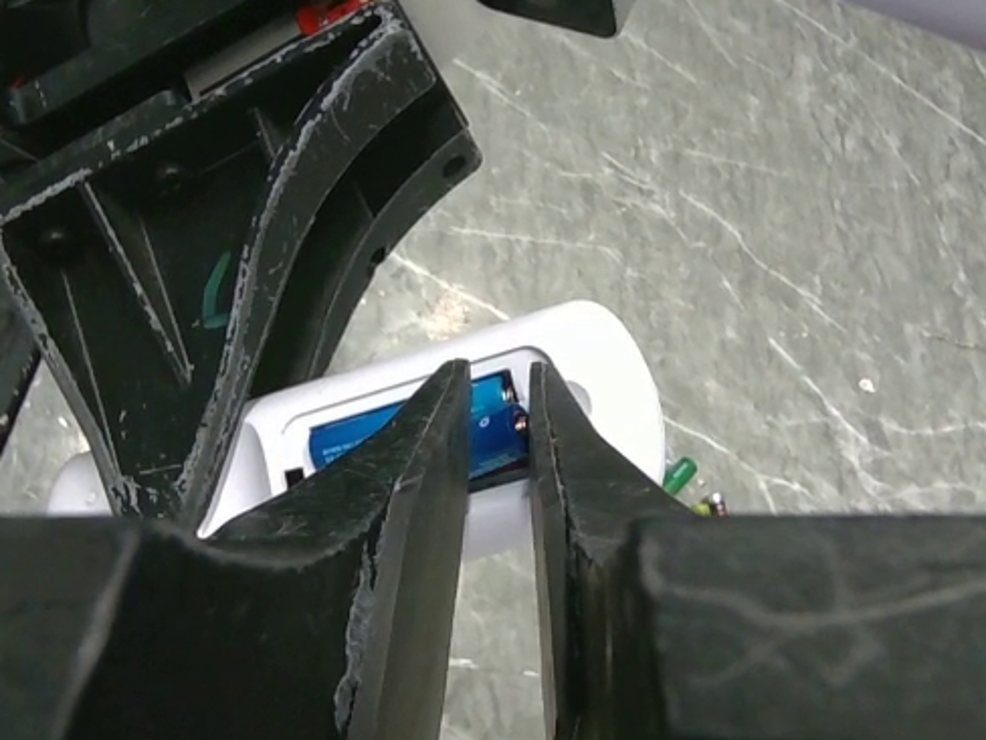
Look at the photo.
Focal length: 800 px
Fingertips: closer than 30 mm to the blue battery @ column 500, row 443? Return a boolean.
True
